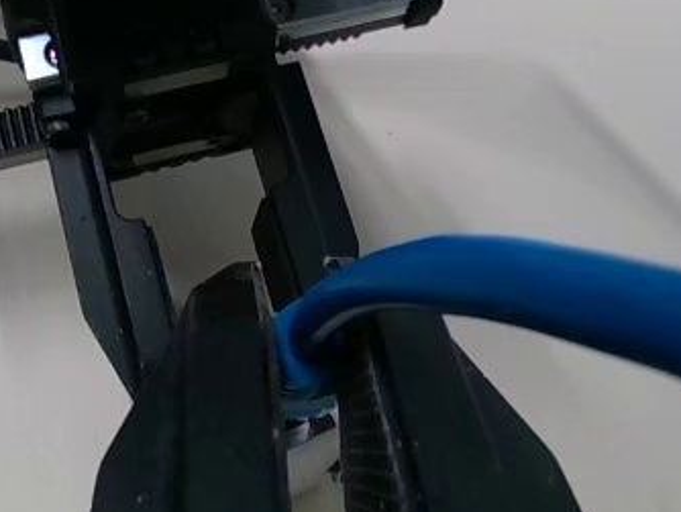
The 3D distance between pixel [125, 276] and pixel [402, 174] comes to 3.9 in.
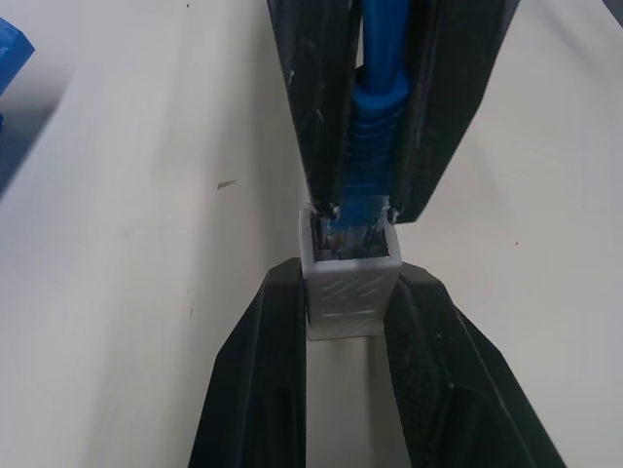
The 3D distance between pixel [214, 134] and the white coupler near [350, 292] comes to 3.8 in.
